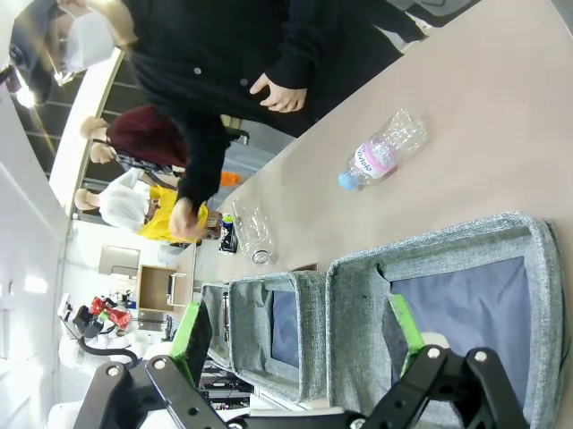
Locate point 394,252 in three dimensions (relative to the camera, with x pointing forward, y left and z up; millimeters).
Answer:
(351, -120, -36)

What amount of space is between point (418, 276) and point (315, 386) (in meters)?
0.239

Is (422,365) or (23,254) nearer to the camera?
(422,365)

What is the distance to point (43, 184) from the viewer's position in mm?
3434

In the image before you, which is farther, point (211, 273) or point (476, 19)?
point (211, 273)

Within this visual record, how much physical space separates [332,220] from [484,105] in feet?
1.121

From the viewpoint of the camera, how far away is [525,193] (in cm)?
28.1

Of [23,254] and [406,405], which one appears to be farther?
[23,254]

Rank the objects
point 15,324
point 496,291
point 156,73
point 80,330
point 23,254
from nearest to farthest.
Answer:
point 496,291, point 156,73, point 80,330, point 15,324, point 23,254

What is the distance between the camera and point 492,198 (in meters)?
0.318

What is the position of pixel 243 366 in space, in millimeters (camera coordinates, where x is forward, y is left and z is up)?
(693, 101, -336)

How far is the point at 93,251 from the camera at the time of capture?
4729mm

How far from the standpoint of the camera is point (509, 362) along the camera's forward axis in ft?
0.844

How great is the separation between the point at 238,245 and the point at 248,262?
0.373 feet

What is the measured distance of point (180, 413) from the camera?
73 millimetres

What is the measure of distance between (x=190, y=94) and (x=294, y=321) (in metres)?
0.571

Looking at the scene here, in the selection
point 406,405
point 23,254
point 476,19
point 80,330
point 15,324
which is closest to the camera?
point 406,405

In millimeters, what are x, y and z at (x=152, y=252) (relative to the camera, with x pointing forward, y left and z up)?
(5235, 2295, -545)

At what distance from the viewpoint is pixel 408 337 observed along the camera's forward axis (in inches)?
4.22

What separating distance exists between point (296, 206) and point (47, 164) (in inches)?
186.58

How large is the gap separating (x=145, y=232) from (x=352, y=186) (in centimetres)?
222.0

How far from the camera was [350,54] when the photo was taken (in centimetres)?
66.4

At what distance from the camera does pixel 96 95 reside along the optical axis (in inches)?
146.07
